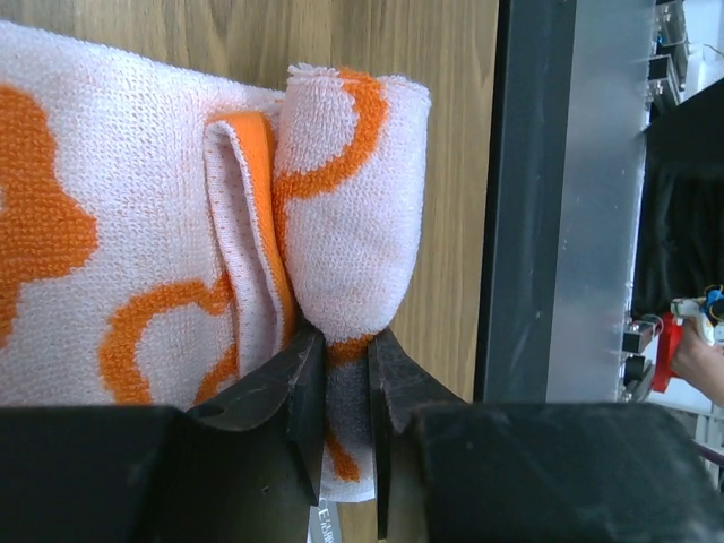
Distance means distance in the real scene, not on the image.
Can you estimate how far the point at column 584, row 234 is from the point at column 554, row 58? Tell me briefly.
Approximately 0.188 meters.
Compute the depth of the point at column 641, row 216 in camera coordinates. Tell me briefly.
Somewhere near 0.871 meters.
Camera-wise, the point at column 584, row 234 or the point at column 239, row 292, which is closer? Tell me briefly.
The point at column 239, row 292 is nearer.
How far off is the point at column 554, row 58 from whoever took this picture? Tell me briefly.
Looks like 0.340 meters.
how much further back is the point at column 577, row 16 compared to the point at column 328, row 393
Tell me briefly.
0.245 meters, approximately.
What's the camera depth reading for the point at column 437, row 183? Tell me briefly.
0.222 meters from the camera.
